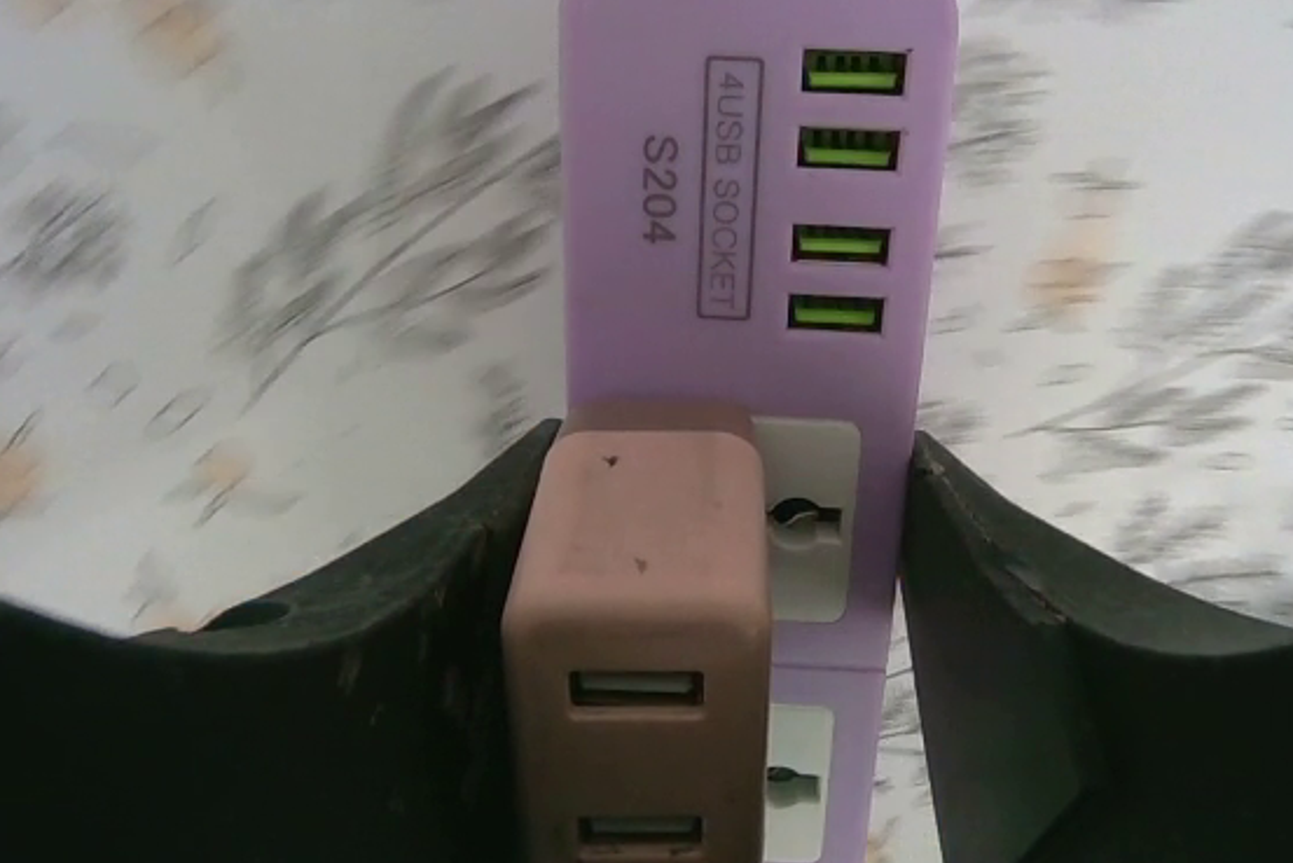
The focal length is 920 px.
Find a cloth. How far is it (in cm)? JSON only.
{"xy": [1202, 47], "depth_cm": 14.5}
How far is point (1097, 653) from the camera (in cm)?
6.2
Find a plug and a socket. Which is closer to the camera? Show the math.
Plug: pixel (639, 681), depth ≈ 8.8 cm
Socket: pixel (665, 120), depth ≈ 11.3 cm
Depths: 8.8 < 11.3
Closer: plug
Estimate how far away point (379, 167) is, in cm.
14.8
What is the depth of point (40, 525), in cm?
16.8
